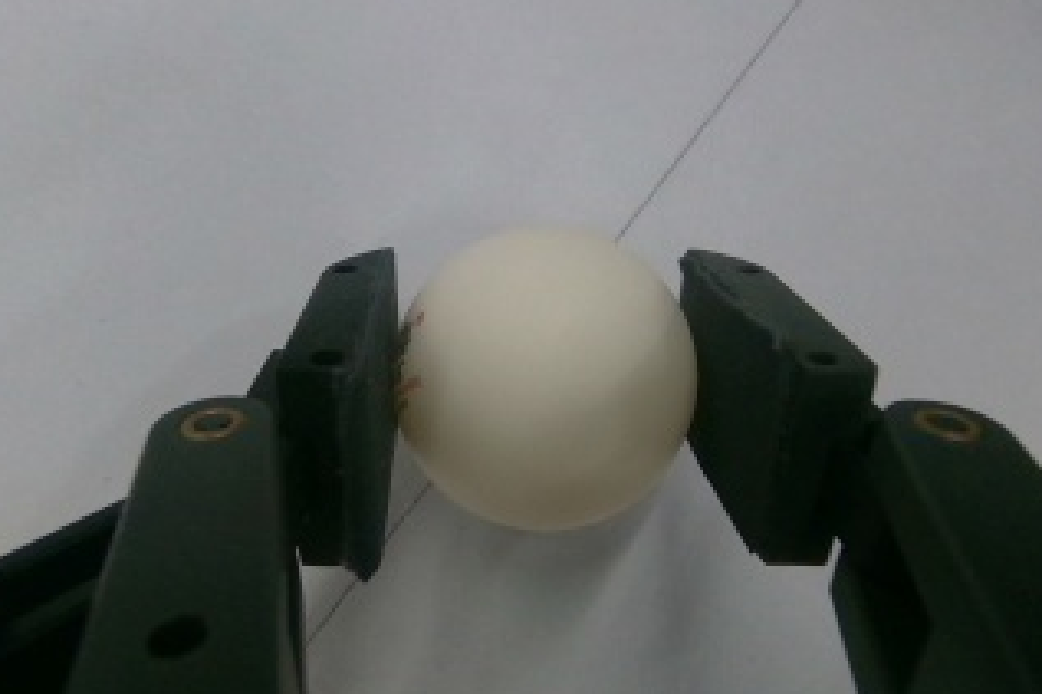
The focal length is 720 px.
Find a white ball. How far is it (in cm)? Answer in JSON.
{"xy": [547, 360], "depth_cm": 7.3}
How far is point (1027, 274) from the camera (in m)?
0.137
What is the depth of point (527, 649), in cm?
10.7
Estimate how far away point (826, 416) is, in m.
0.076
